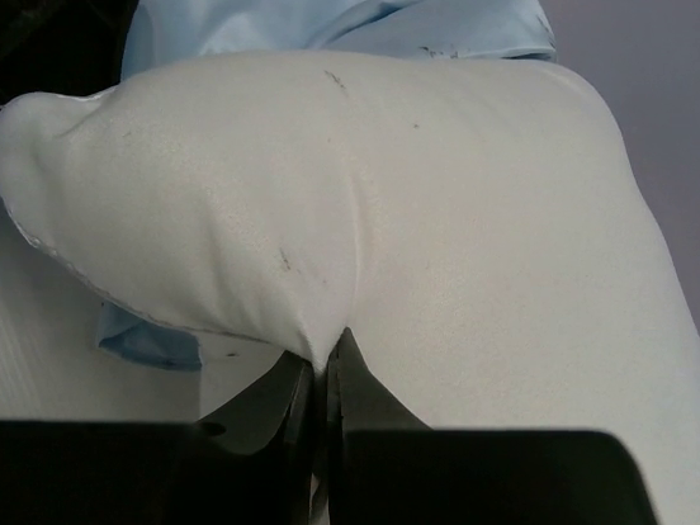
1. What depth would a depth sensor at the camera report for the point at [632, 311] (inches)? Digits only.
7.8
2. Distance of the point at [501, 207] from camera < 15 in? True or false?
true
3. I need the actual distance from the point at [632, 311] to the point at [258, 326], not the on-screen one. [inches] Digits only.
6.3
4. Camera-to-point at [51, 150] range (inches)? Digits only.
4.7
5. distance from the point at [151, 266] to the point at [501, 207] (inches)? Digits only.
4.9
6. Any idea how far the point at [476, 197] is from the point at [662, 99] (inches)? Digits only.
11.8
